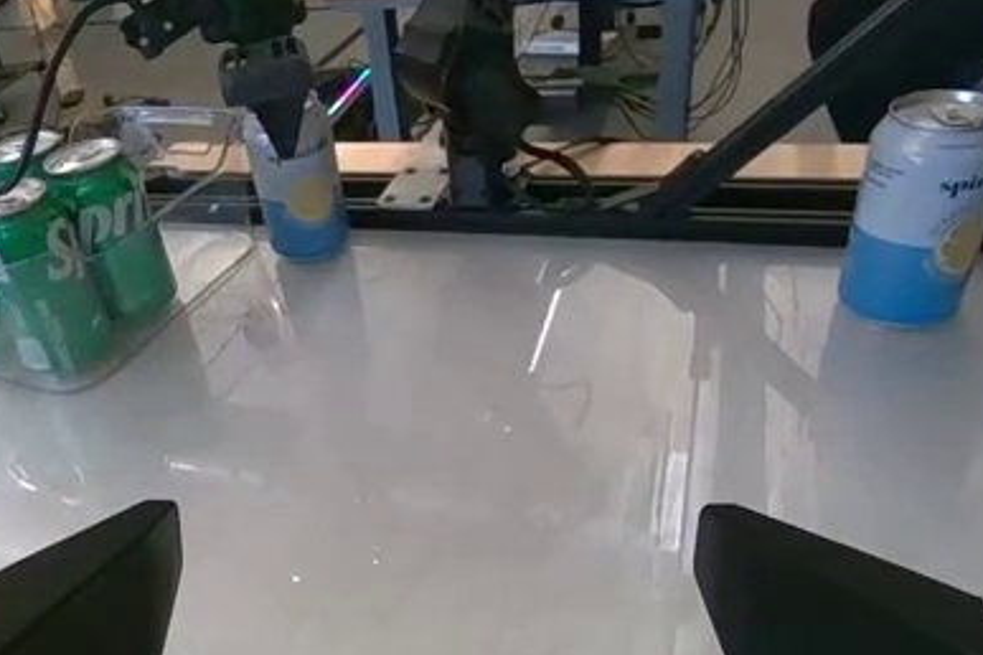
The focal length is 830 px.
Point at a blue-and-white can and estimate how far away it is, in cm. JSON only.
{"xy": [943, 138], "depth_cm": 42.1}
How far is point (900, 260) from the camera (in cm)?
46.1
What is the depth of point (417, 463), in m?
0.46
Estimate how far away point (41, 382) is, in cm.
57.4
